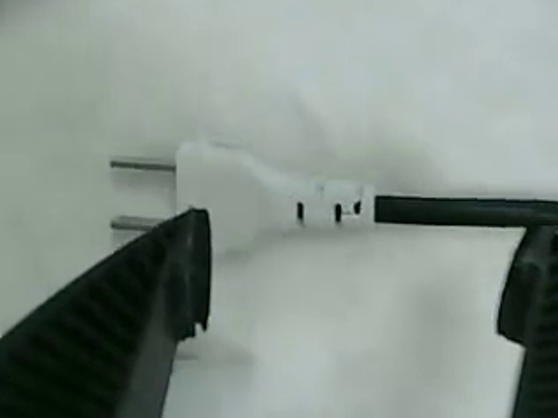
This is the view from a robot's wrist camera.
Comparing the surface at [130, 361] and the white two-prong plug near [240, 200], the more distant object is the white two-prong plug near [240, 200].
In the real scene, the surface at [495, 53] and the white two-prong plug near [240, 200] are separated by 58 mm, point to point.
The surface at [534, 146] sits 147 mm from the camera.
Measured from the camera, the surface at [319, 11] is 151 mm away.
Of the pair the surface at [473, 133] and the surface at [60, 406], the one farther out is the surface at [473, 133].
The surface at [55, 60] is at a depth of 166 mm.
